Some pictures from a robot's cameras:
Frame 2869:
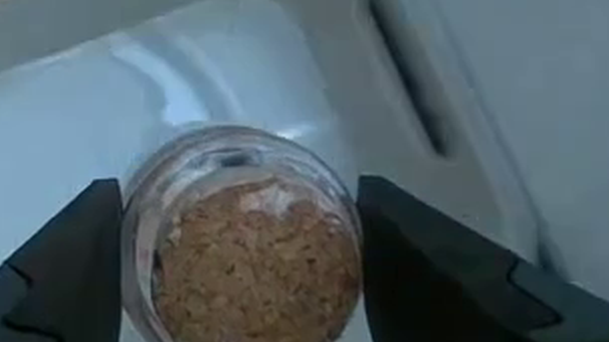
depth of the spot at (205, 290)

About 94 millimetres

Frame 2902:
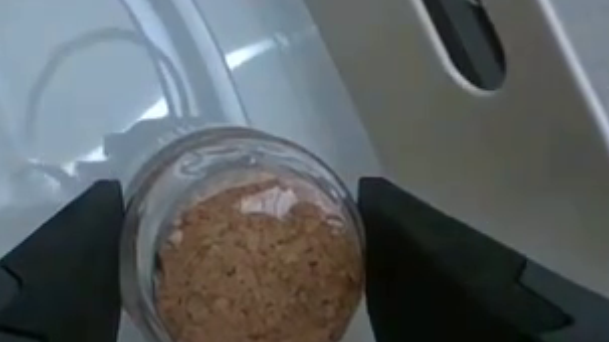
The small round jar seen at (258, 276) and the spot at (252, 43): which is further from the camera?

The spot at (252, 43)

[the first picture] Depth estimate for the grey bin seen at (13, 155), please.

About 227 millimetres

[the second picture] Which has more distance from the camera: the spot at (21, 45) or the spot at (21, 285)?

The spot at (21, 45)

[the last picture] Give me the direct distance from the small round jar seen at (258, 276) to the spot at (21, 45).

About 107 millimetres

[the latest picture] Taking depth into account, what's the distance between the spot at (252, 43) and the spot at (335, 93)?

About 26 millimetres

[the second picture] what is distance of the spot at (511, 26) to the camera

About 115 millimetres

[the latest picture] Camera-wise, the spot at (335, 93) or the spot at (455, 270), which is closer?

The spot at (455, 270)

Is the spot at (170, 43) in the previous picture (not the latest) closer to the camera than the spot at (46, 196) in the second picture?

No

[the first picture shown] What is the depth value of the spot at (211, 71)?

About 248 millimetres

